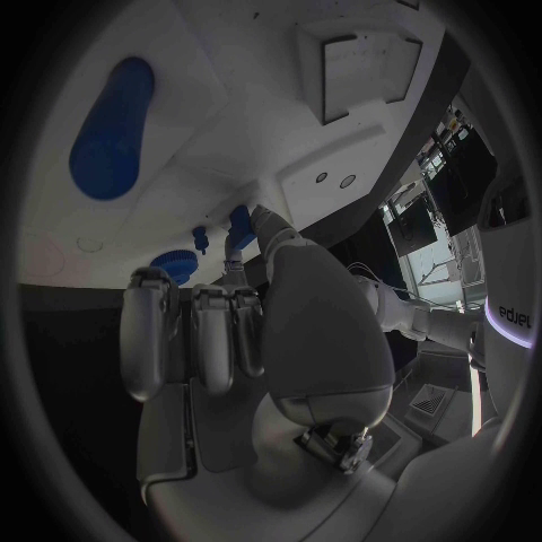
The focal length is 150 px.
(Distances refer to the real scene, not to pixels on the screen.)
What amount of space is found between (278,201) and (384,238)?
144.2 cm

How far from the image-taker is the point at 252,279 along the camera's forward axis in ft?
1.60

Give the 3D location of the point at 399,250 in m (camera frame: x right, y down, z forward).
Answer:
(1.298, -0.158, 1.156)

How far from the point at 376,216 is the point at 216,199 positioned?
1513 millimetres

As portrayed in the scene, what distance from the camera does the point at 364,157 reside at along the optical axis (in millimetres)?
126

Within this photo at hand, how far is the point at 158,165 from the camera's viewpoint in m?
0.06

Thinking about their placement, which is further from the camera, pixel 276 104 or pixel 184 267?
pixel 184 267

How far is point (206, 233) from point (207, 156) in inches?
3.30

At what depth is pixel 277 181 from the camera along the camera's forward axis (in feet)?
0.42

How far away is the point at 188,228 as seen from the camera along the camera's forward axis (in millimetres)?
132

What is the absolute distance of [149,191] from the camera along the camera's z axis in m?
0.07

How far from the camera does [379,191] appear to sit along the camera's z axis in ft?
0.83

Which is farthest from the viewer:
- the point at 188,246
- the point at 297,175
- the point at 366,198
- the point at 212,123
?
the point at 366,198

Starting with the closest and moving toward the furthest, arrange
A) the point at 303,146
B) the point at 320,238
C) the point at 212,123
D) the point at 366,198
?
the point at 212,123 → the point at 303,146 → the point at 366,198 → the point at 320,238

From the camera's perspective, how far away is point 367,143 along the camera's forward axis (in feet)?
0.35

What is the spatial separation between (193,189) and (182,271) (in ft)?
0.31

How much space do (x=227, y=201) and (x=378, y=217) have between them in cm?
151.5

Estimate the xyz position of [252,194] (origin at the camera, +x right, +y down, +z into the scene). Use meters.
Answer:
(-0.013, -0.052, 0.124)

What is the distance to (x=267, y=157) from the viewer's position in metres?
0.10

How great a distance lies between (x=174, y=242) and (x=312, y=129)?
0.15m

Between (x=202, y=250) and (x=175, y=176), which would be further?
(x=202, y=250)

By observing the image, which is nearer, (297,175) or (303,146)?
(303,146)

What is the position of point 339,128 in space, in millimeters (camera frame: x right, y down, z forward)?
(58, -92, 94)
